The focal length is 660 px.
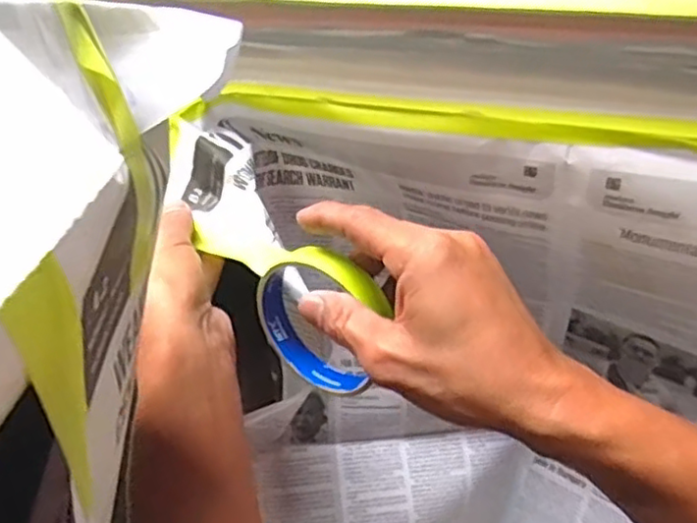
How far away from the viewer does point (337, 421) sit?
0.514 m

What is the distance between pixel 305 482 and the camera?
1.676ft

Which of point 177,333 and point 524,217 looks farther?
point 524,217

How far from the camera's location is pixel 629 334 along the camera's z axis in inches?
17.44

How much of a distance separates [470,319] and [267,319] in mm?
147

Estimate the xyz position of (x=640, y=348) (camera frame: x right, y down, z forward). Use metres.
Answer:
(0.196, 0.058, 0.445)

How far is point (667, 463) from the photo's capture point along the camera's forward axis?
26.4 cm

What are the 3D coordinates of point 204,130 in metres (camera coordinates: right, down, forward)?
(-0.093, -0.084, 0.426)

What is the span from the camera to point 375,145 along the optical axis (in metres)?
0.400

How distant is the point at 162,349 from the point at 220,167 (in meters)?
0.142

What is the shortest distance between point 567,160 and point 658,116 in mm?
49

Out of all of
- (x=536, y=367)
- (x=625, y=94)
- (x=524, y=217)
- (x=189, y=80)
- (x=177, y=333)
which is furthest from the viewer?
(x=524, y=217)

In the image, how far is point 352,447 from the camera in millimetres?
524

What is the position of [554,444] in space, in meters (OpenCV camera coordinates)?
(0.086, 0.076, 0.276)

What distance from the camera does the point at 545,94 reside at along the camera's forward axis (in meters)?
0.357

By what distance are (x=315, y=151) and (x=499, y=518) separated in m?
0.355

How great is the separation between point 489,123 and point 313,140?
11.4cm

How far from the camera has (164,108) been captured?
169mm

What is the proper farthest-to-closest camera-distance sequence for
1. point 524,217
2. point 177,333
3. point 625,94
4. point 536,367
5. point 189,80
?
point 524,217
point 625,94
point 177,333
point 536,367
point 189,80

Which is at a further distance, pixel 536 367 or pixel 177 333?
pixel 177 333

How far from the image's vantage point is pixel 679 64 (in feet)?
1.076

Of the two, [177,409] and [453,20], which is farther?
[453,20]

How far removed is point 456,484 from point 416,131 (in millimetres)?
291
